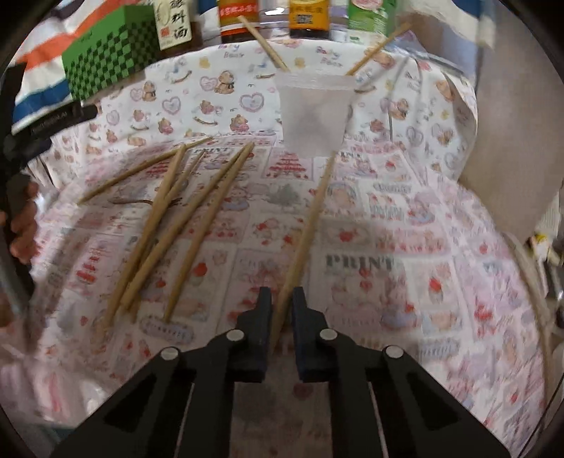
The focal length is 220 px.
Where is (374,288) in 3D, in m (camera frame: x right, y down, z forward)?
(0.063, 0.034, 0.132)

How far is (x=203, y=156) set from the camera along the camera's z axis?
258 millimetres

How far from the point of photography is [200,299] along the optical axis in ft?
0.429

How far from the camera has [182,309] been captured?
0.126m

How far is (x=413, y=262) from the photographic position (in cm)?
14.3

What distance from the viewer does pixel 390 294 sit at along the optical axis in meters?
0.128

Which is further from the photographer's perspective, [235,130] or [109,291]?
[235,130]

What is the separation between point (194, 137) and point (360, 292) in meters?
0.327

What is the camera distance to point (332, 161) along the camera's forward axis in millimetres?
237

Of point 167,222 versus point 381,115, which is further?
point 381,115

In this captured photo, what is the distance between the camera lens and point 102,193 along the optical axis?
22.6 centimetres

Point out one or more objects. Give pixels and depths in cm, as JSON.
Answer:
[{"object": "translucent plastic cup", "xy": [314, 109], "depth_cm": 19.5}, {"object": "wooden chopstick", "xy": [310, 218], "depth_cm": 17.6}]

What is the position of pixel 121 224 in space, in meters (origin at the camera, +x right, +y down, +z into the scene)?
(-0.167, -0.014, 0.181)

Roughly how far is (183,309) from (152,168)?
22.1 centimetres

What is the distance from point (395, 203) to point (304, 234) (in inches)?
3.96

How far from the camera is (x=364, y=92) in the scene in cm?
23.7

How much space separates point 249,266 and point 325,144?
0.564 ft

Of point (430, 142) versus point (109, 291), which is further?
point (430, 142)
